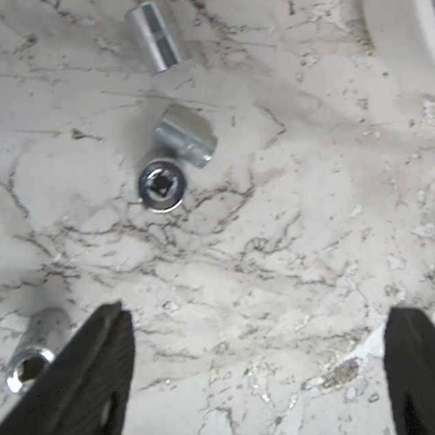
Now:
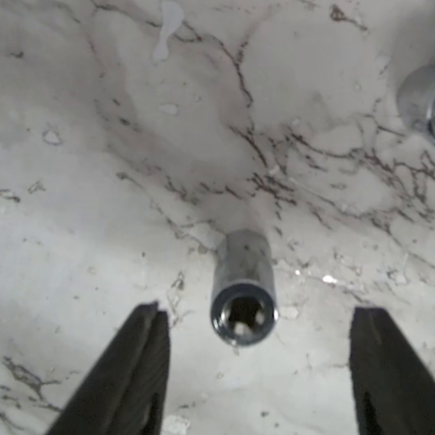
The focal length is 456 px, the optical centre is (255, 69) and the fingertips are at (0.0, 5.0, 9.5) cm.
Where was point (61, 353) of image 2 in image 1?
out of view
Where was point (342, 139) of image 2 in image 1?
[103, 220]
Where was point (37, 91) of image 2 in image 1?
out of view
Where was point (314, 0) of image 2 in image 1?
[58, 129]
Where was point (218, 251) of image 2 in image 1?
[27, 332]
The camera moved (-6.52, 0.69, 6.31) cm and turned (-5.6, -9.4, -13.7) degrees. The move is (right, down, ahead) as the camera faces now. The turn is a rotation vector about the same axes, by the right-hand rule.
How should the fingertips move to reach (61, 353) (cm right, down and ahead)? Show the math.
Match in image 1: out of view, so can't triangulate
Estimated depth: about 13.8 cm
Right of the camera: about -5.9 cm
Down from the camera: about 8.0 cm
Offset = (right, down, depth) - fingertips = (-5.9, 8.0, 13.8) - (0.0, 5.0, 9.5) = (-5.9, 3.0, 4.3) cm
Between the fingers? no
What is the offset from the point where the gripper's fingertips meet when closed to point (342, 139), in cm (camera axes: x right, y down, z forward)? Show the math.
Match in image 1: (103, 220)
Lens distortion: small
Corrected for the turn = (103, 220) rotated by (5.6, 9.4, 13.7) degrees = (161, 138)
Parallax in x = 161 - 342 = -181 px
Pixels from centre = 161 - 255 = -94 px
Depth = (focal length * move right - pixels from centre * move ahead) / parallax = (456 * (-6.52) - (-94) * 6.31) / (-181) = (-2973.12 - (-593.14)) / (-181) = -2379.98 / (-181) = 13.1 cm
Right of the camera = (x - centre x) * depth / focal length = (342 - 255) * 13.1 / 456 = 2.5 cm
Down from the camera = (y - centre y) * depth / focal length = (139 - 69) * 13.1 / 456 = 2.0 cm
Offset = (right, down, depth) - fingertips = (2.5, 2.0, 13.1) - (0.0, 5.0, 9.5) = (2.5, -3.0, 3.6) cm
Between the fingers? no
